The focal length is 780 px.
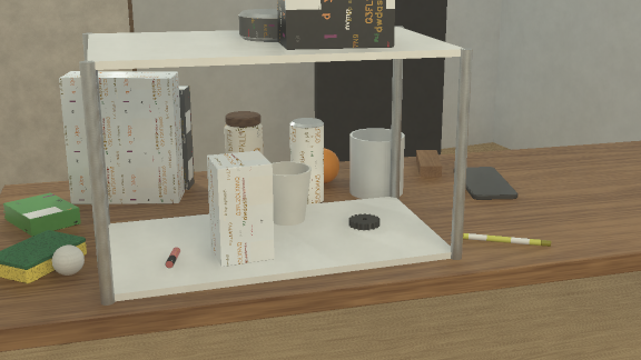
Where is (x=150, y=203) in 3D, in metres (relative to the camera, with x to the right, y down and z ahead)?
(-0.267, 0.037, 1.260)

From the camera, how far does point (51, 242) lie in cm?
104.4

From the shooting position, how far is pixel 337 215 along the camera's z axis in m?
1.18

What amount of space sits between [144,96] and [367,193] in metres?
0.38

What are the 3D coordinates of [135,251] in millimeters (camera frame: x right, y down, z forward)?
(-243, 94, 1054)

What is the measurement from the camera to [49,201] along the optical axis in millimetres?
1194

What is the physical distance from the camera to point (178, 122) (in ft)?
4.13

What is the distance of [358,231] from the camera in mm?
1114

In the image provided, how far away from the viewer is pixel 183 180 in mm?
1299

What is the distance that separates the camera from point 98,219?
2.935 feet

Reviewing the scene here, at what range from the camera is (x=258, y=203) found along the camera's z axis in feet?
3.26

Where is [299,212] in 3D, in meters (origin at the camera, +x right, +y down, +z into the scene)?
(-0.029, 0.047, 1.138)

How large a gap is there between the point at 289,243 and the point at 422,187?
345 mm

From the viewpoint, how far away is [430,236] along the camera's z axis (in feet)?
3.59

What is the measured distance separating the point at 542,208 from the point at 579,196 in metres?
0.10

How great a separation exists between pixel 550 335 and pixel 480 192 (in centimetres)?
149.4

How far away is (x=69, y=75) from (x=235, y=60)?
0.44 meters

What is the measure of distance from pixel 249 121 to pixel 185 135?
0.381 ft
